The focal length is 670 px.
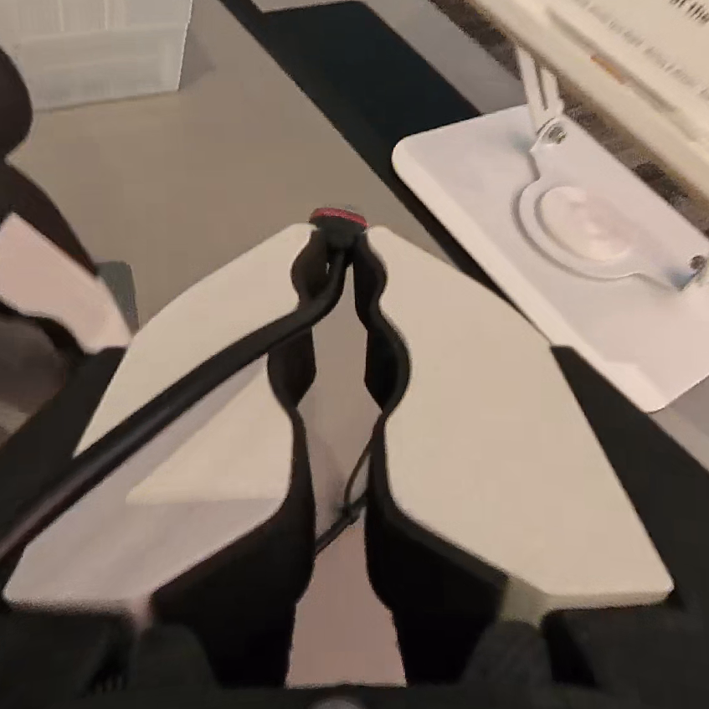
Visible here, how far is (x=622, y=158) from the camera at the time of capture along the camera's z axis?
1596 mm

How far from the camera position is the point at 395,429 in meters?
0.08

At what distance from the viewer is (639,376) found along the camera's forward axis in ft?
1.20

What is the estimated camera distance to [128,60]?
1.244ft

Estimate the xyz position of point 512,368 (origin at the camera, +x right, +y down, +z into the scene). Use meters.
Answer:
(0.022, 0.001, 0.093)

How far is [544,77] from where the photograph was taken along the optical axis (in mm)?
394

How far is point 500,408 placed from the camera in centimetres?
8.7

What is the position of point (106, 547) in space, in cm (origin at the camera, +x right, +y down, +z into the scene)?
(-2.5, 1.9, 7.2)

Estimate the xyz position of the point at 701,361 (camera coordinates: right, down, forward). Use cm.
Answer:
(19.4, 0.1, 38.2)

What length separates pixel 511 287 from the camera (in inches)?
15.01

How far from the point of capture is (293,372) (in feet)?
0.34

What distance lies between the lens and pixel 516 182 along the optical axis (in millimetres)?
437
